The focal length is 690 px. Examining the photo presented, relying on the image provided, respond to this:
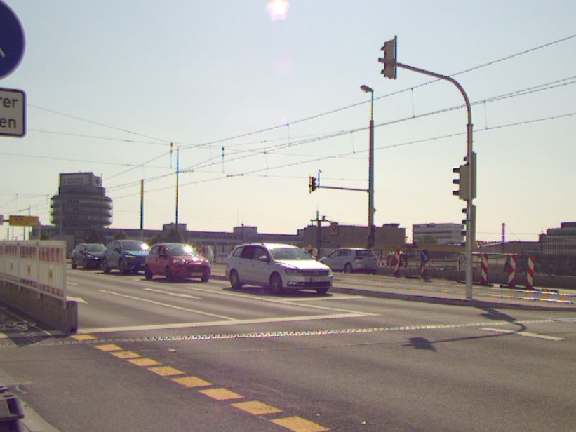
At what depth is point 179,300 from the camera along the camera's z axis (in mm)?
16362

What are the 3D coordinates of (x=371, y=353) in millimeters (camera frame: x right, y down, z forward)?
(1112, 1774, 9252)

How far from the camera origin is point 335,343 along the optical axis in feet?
32.3

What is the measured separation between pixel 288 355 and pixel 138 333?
10.4ft

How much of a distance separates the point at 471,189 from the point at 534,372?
1074 centimetres

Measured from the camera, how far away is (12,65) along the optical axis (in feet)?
16.4

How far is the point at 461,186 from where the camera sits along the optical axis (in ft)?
58.4

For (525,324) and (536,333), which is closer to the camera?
(536,333)

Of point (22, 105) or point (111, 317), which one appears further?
point (111, 317)

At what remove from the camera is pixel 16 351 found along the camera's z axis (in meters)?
9.20

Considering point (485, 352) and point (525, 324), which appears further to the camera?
point (525, 324)

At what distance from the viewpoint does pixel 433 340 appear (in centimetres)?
1020

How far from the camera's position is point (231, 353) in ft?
30.0

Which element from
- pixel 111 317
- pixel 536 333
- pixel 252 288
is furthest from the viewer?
pixel 252 288

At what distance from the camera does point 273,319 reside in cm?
1244

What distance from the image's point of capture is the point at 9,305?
48.9 ft

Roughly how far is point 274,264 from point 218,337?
33.6 ft

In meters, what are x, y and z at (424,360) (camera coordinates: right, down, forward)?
(1.70, 1.73, 8.62)

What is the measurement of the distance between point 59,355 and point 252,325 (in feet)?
12.8

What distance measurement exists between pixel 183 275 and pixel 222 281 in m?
4.60

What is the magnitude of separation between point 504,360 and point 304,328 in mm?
3565

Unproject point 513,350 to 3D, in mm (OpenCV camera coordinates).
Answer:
(3072, 1773, 9481)

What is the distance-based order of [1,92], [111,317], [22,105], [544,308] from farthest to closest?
[544,308] → [111,317] → [22,105] → [1,92]
